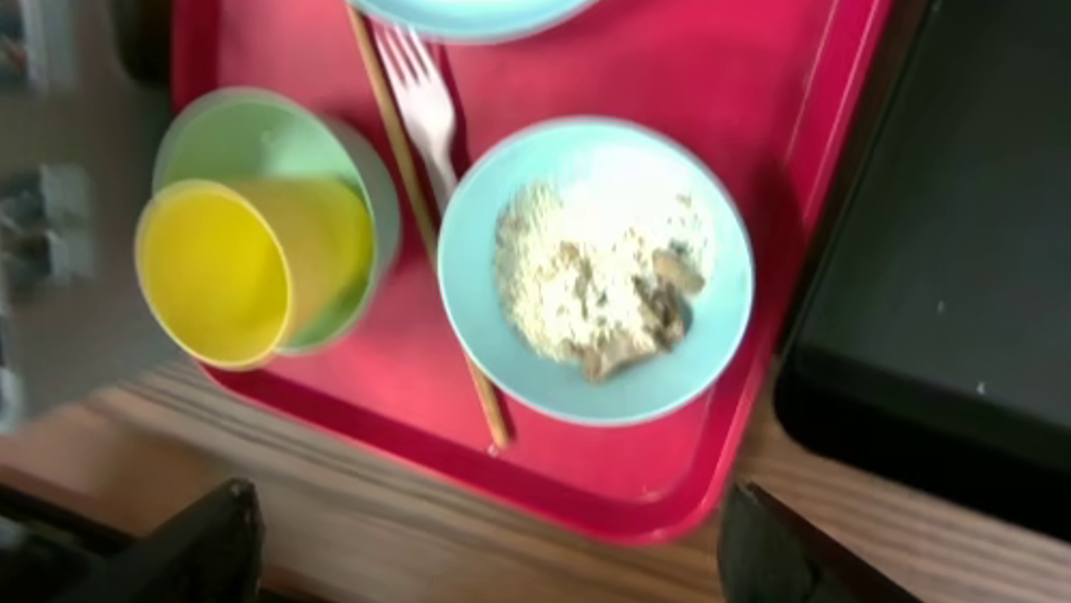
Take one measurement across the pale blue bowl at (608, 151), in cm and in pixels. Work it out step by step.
Real size ≈ 12.2 cm
Edge pixels: (595, 119), (595, 423)
Apparent size = 423 − 119 = 304 px
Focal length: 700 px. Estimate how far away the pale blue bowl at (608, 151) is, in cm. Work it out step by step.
Distance from the camera = focal length × real size / apparent size = 700 × 12.2 / 304 = 28.1 cm
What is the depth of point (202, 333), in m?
0.287
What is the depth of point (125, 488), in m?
0.470
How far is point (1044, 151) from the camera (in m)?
0.239
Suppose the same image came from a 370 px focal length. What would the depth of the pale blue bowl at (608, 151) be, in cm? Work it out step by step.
Distance from the camera = focal length × real size / apparent size = 370 × 12.2 / 304 = 14.8 cm
